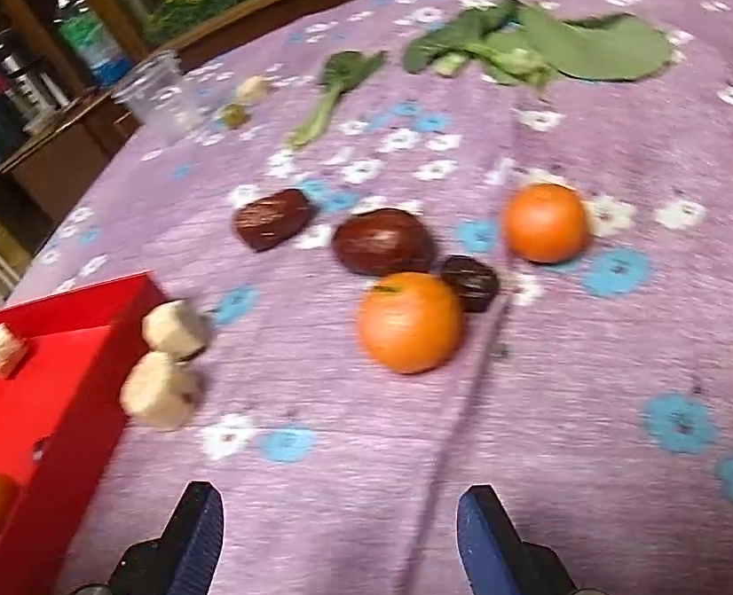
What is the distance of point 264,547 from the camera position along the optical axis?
166mm

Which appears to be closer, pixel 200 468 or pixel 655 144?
pixel 200 468

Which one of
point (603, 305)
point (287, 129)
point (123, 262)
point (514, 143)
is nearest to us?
point (603, 305)

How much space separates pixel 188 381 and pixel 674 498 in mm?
193

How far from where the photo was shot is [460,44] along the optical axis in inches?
14.63

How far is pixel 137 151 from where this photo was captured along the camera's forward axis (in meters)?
0.562

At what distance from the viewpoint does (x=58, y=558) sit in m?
0.193

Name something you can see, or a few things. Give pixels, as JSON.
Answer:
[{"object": "tray", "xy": [62, 416]}]

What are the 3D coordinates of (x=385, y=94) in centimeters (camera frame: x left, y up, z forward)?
(-1.5, 14.9, 38.1)

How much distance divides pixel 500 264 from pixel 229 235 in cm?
17.7

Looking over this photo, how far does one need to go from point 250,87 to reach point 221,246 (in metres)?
0.239

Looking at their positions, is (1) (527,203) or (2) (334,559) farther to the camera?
(1) (527,203)

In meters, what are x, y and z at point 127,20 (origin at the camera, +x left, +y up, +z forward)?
(0.662, 0.811, 1.307)

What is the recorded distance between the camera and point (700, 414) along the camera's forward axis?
13.9 centimetres

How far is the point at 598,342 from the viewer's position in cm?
17.2

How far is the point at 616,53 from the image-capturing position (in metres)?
0.297

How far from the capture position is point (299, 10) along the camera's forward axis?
1.221 m

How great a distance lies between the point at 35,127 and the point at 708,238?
5.802ft
